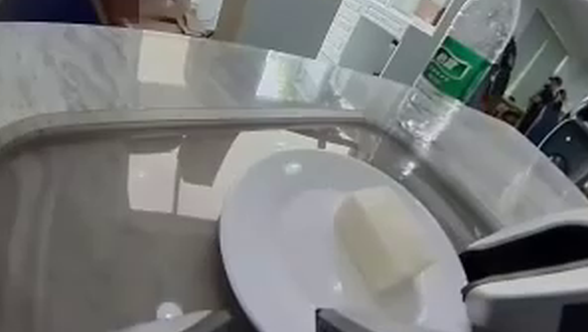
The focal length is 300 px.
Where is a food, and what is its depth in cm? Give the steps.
Location: (378, 235)
Opposite edges: (351, 195), (410, 278)
Size in the image = sqrt((410 - 351)^2 + (278 - 195)^2) = 102 px
True size ≈ 5.0 cm
Depth = focal length * true size / size in the image = 300 * 5.0 / 102 = 14.7 cm
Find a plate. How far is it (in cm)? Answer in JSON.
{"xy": [285, 263], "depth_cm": 12.9}
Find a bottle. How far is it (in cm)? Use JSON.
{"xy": [483, 26], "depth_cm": 26.4}
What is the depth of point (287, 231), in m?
0.139
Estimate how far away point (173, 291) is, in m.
0.120
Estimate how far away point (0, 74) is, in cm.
17.3
